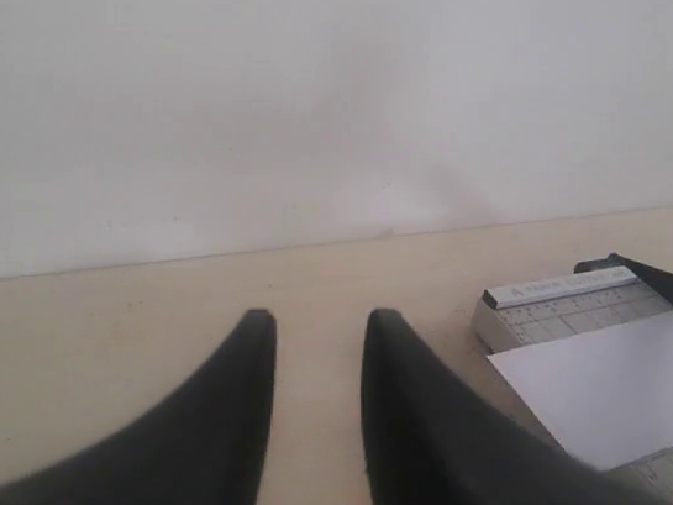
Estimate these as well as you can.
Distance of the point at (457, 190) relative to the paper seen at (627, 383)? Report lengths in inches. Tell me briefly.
10.0 inches or so.
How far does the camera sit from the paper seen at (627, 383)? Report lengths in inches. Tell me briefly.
18.4 inches, roughly.
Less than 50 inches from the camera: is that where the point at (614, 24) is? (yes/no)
yes
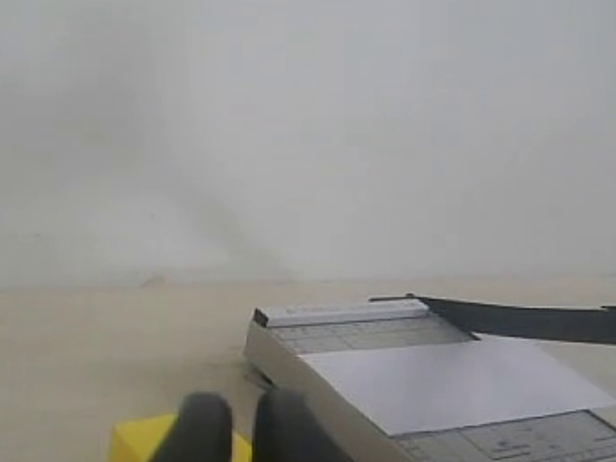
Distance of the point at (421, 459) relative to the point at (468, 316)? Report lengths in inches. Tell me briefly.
9.0 inches or so.
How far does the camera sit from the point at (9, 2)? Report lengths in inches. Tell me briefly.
24.7 inches, roughly.
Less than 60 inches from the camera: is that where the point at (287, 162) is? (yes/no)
yes
